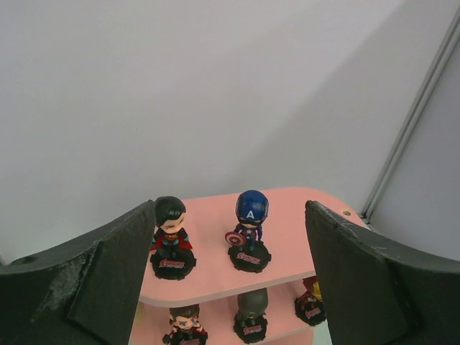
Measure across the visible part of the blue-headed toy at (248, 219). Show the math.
Real size ~ 3.1 cm
Edges: (238, 218), (263, 221)
Apparent size = sqrt((263 - 238)**2 + (221 - 218)**2) = 25 px
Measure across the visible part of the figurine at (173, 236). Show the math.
Real size ~ 10.4 cm
Edges: (173, 196), (173, 279)
Apparent size = 279 - 196 = 83 px
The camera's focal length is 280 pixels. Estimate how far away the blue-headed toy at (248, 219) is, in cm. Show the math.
Depth = focal length * real size / apparent size = 280 * 3.1 / 25 = 34.7 cm
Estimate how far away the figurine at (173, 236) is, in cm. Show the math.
Depth = focal length * real size / apparent size = 280 * 10.4 / 83 = 35.1 cm
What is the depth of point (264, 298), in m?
0.42
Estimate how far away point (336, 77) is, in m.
0.72
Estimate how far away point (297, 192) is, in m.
0.53
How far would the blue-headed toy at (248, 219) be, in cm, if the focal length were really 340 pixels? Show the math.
Depth = focal length * real size / apparent size = 340 * 3.1 / 25 = 42.2 cm
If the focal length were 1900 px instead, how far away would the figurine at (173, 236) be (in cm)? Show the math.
Depth = focal length * real size / apparent size = 1900 * 10.4 / 83 = 238.1 cm
